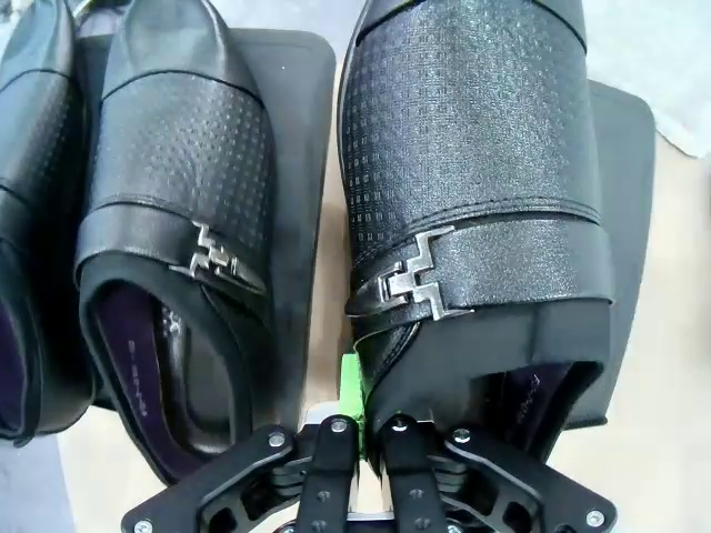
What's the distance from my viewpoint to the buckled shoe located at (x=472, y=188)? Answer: Approximately 99mm.
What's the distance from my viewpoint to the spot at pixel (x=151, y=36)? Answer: Approximately 169mm.
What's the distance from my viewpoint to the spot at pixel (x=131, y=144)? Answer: Approximately 154mm.
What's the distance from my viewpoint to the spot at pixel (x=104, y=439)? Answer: Approximately 293mm.
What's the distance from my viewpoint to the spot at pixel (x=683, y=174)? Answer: Approximately 352mm.
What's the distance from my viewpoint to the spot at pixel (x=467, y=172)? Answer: Approximately 100mm.
